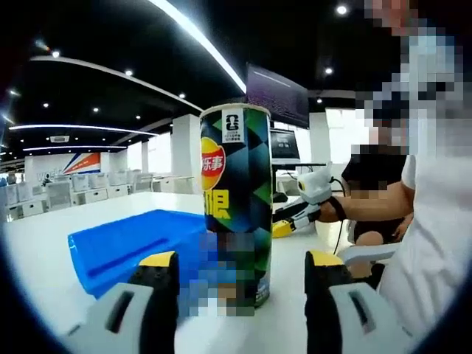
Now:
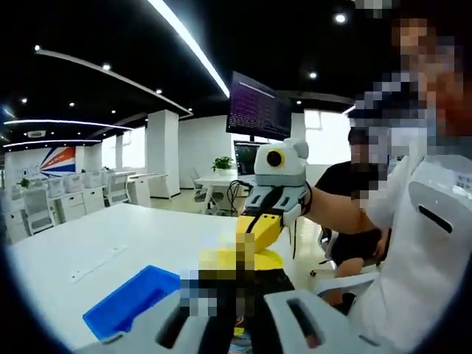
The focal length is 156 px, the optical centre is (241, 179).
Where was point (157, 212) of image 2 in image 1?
[179, 196]
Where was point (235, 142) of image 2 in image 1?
hidden
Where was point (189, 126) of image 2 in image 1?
hidden
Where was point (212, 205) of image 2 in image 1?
hidden
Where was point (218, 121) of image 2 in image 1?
hidden
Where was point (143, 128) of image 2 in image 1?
[168, 134]
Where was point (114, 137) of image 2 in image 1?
[140, 143]
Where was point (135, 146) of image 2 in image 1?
[160, 151]
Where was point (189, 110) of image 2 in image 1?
hidden
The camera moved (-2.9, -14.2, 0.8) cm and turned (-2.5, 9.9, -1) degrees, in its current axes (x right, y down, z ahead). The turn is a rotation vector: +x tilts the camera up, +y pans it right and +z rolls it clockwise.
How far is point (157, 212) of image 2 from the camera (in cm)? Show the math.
In image 1: (179, 196)
Lens distortion: too large to triangulate
Estimated depth: about 82.8 cm
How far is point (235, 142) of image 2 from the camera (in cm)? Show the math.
In image 1: hidden, so can't triangulate
Estimated depth: about 95.3 cm
